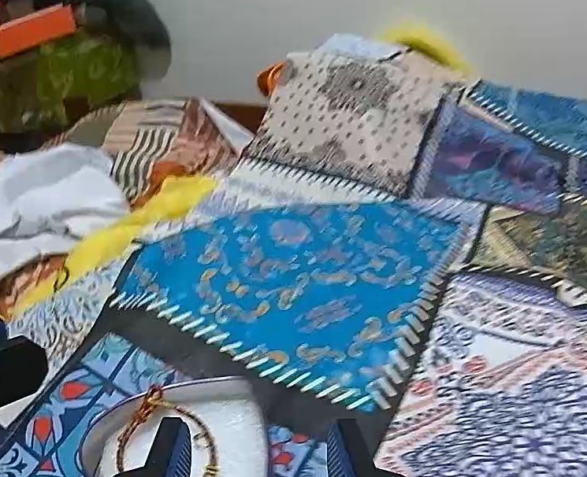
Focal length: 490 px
**Question:** What's the camera's distance to the surface at <552, 466>, in feet?
**Answer:** 0.6

**Question:** Is the surface at <128, 351> at a shallower depth than the surface at <53, 84>?
**Answer:** Yep

**Question:** what is distance of the surface at <58, 38> to the camera
Use feet.
**Answer:** 4.4

**Question:** How far apart, point to point, are the surface at <552, 466> and the surface at <53, 84>, in feet?
**Answer:** 5.2

